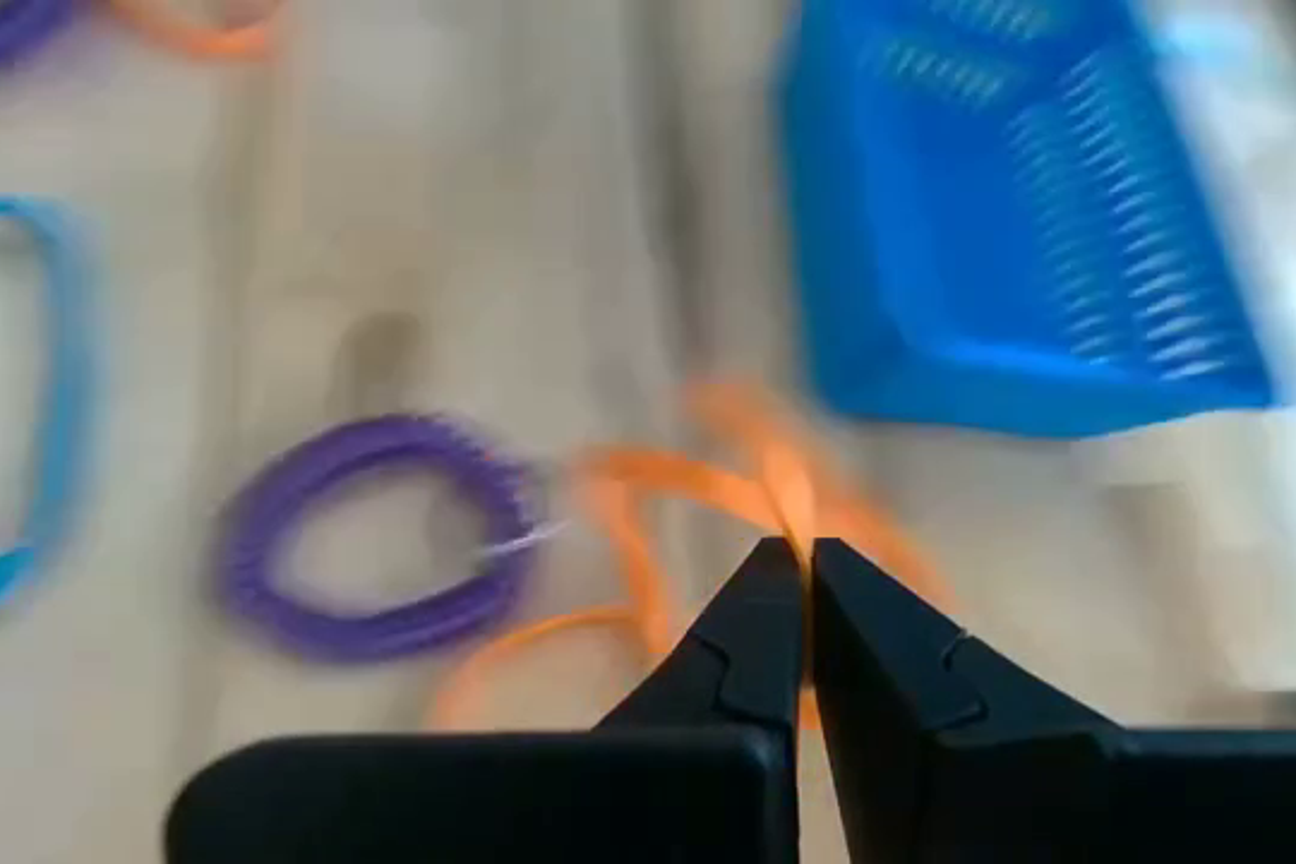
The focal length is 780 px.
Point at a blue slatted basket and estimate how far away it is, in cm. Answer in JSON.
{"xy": [1011, 217], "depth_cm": 26.7}
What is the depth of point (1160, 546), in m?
0.24
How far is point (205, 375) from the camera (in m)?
0.15
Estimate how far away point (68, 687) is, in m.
0.12
